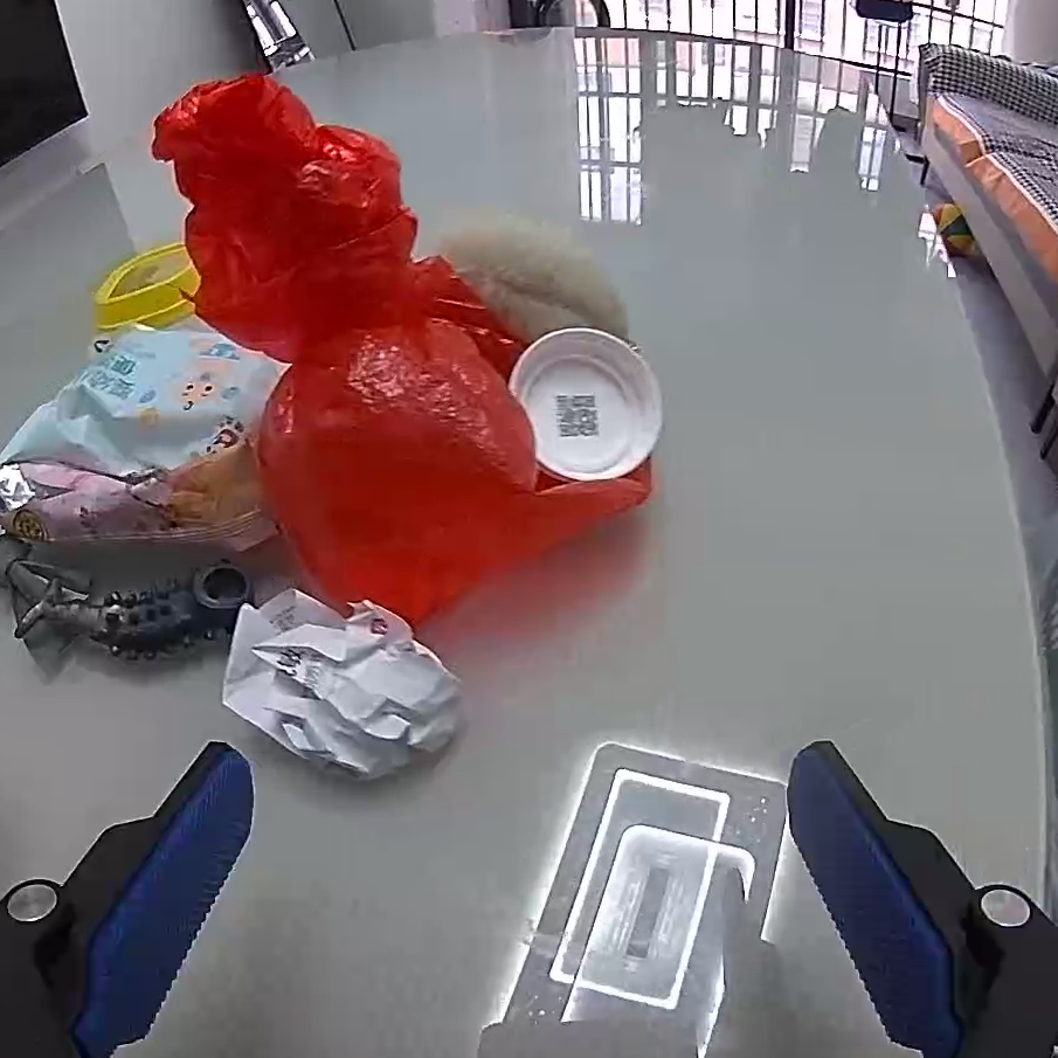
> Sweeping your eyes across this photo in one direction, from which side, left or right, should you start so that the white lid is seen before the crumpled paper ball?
right
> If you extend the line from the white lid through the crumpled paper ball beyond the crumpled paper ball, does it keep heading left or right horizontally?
left
